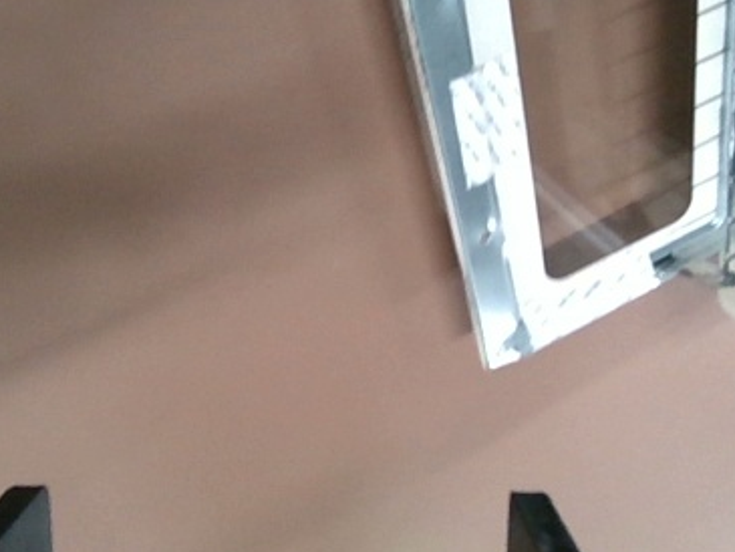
In the comparison between the oven door at pixel (x=597, y=3) and the spot at (x=613, y=244), the closer to the camera is the oven door at pixel (x=597, y=3).
From where the picture was taken, the spot at (x=486, y=27) is about 0.29 m away.
In this image, the depth of the spot at (x=653, y=375) is roughly 0.53 m.
In this image, the spot at (x=562, y=470) is behind the spot at (x=347, y=524) by roughly 0.08 m.
The depth of the spot at (x=369, y=9) is 0.30 m.
Measured from the camera, the spot at (x=548, y=142) is 0.38 m away.
